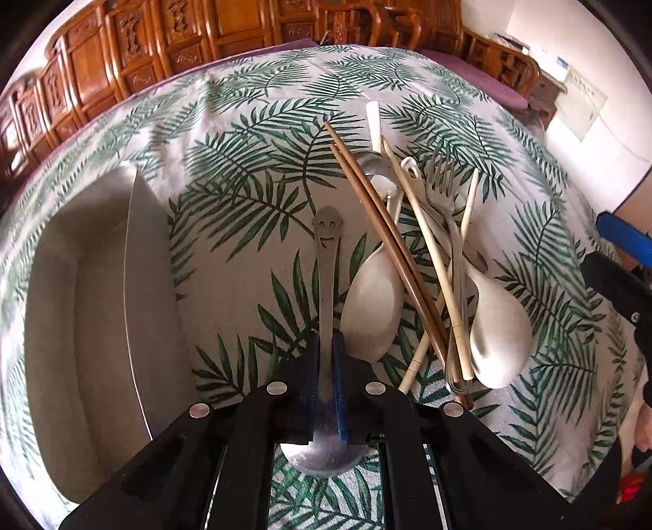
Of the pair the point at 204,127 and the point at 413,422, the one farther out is the point at 204,127.
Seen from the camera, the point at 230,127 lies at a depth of 8 inches.
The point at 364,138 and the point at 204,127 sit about 7 inches from each other.
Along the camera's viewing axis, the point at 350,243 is 6 inches out.
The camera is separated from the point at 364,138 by 8 inches.
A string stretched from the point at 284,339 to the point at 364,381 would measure 2 inches.
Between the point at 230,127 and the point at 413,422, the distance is 11 inches.
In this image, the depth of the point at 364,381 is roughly 3 inches.
